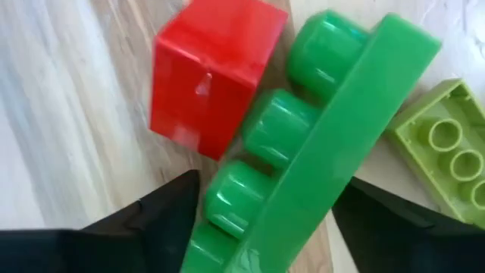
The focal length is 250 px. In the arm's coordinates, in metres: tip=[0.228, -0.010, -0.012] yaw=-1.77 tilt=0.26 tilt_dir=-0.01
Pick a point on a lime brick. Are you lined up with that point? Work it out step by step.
Lime brick: at (443, 148)
Going straight down, the gripper lands at: (266, 181)
Gap right in the picture ≈ 0.069 m
Gap up in the picture ≈ 0.016 m
Picture right, in the arm's axes = (cos(yaw), sin(yaw)) = (cos(-1.77), sin(-1.77)) = (-0.198, -0.980)
Picture up, in the arm's axes = (-sin(yaw), cos(yaw)) = (0.980, -0.198)
Move = gap right × picture right + gap up × picture up = 0.069 × (-0.198, -0.980) + 0.016 × (0.980, -0.198) = (0.002, -0.071) m
New position = tip + move = (0.228, -0.010) + (0.002, -0.071) = (0.230, -0.081) m
Distance to move = √(0.002² + (-0.071)²) = 0.071 m
Lined up (within 0.02 m)? 0.071 ≥ 0.02, so no
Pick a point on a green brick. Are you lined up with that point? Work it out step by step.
Green brick: at (303, 160)
Going straight down, the gripper lands at: (266, 181)
Gap right in the picture ≈ 0.010 m
Gap up in the picture ≈ 0.015 m
Picture right, in the arm's axes = (cos(yaw), sin(yaw)) = (cos(-1.77), sin(-1.77)) = (-0.198, -0.980)
Picture up, in the arm's axes = (-sin(yaw), cos(yaw)) = (0.980, -0.198)
Move = gap right × picture right + gap up × picture up = 0.010 × (-0.198, -0.980) + 0.015 × (0.980, -0.198) = (0.013, -0.013) m
New position = tip + move = (0.228, -0.010) + (0.013, -0.013) = (0.241, -0.023) m
Distance to move = √(0.013² + (-0.013)²) = 0.018 m
Lined up (within 0.02 m)? 0.018 < 0.02, so yes
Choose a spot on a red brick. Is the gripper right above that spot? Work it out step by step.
Red brick: at (213, 72)
Going straight down, the gripper lands at: (266, 181)
Gap right in the picture ≈ -0.016 m
Gap up in the picture ≈ 0.041 m
Picture right, in the arm's axes = (cos(yaw), sin(yaw)) = (cos(-1.77), sin(-1.77)) = (-0.198, -0.980)
Picture up, in the arm's axes = (-sin(yaw), cos(yaw)) = (0.980, -0.198)
Move = gap right × picture right + gap up × picture up = -0.016 × (-0.198, -0.980) + 0.041 × (0.980, -0.198) = (0.043, 0.008) m
New position = tip + move = (0.228, -0.010) + (0.043, 0.008) = (0.271, -0.002) m
Distance to move = √(0.043² + 0.008²) = 0.044 m
Lined up (within 0.02 m)? 0.044 ≥ 0.02, so no
